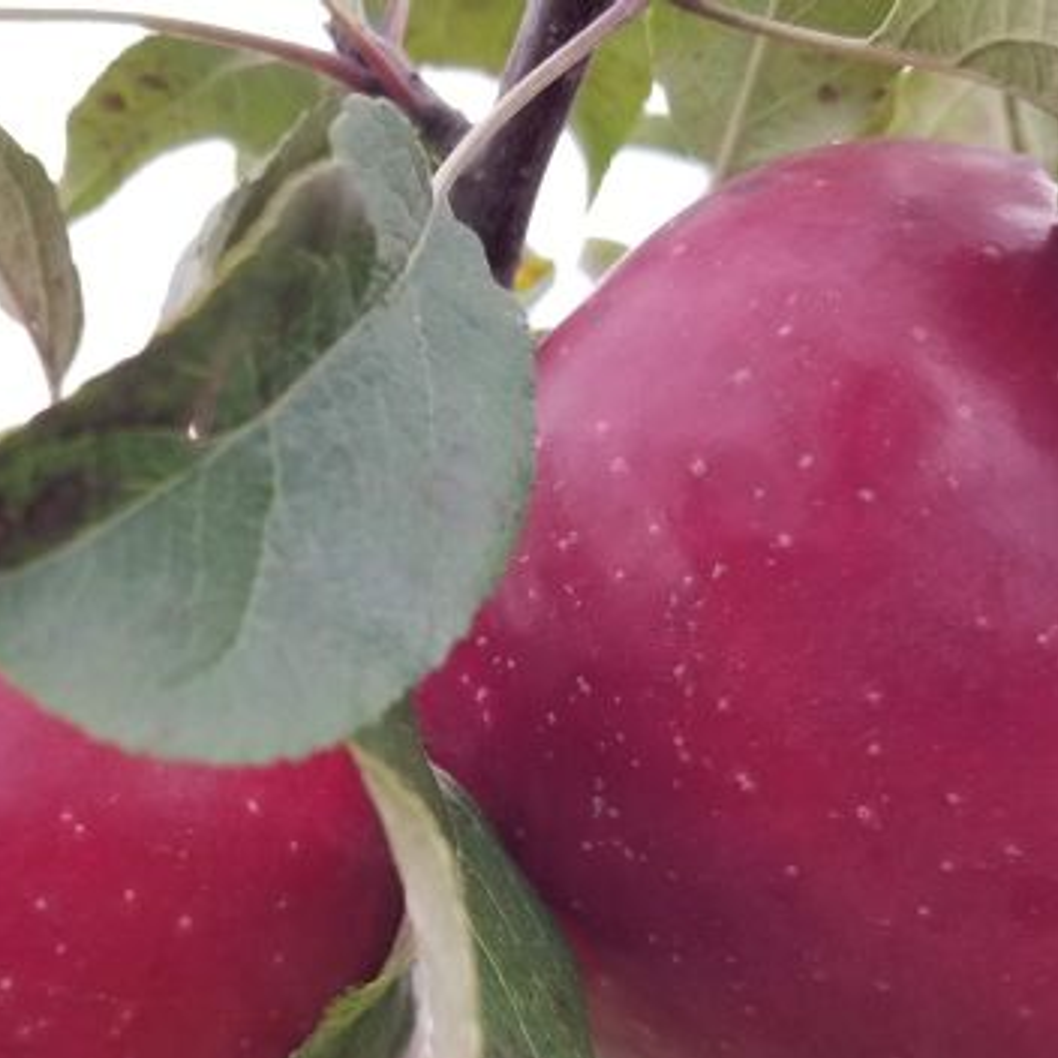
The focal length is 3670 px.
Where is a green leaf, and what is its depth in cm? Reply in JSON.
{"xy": [262, 485], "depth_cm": 23.8}
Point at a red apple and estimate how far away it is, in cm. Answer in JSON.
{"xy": [921, 674], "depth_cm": 28.0}
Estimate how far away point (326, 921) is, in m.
0.310
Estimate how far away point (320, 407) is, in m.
0.242
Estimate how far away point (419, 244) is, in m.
0.254
